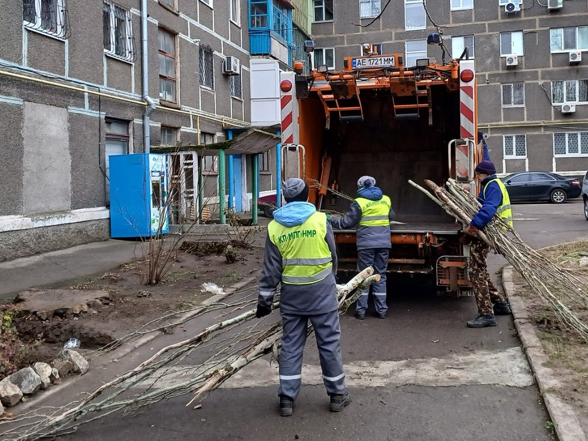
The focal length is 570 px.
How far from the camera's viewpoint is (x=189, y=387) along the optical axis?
403 centimetres

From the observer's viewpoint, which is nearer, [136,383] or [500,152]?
[136,383]

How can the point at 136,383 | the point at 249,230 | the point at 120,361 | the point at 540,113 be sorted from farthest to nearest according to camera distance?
the point at 540,113 > the point at 249,230 > the point at 120,361 > the point at 136,383

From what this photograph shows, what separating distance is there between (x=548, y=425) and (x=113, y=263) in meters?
7.80

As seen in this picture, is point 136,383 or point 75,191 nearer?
point 136,383

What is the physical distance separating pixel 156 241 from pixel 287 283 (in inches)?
202

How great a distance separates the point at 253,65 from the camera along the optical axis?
21.1 meters

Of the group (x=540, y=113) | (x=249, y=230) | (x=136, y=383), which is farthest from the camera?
(x=540, y=113)

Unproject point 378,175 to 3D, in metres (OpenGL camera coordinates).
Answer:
(1.36, 0.73, -9.09)

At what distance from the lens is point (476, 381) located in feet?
14.1

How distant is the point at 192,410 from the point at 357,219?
310 centimetres

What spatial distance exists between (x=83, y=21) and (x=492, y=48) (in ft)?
75.7

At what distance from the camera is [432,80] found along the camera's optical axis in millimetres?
7478

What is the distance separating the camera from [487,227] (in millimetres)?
5771

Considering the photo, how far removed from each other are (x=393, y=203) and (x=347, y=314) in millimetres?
2857

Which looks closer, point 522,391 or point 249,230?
point 522,391

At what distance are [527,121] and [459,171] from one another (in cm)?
2403

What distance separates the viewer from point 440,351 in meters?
5.12

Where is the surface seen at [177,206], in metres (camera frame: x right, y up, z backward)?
(-2.67, 0.32, -13.13)

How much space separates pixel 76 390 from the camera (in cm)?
458

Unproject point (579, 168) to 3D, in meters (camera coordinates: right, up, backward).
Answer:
(14.23, 2.57, -28.01)

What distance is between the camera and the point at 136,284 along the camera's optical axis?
8.22m

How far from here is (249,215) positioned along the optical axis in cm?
1809
